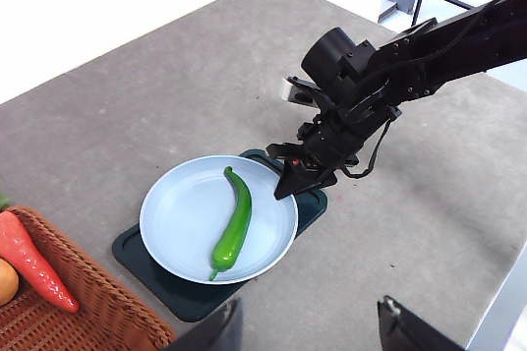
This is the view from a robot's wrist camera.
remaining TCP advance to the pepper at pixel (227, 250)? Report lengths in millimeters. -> Around 398 millimetres
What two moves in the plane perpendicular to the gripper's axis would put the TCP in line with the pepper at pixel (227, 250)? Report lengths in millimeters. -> 106 millimetres left, then 158 millimetres down
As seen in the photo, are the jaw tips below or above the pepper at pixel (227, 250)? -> Below
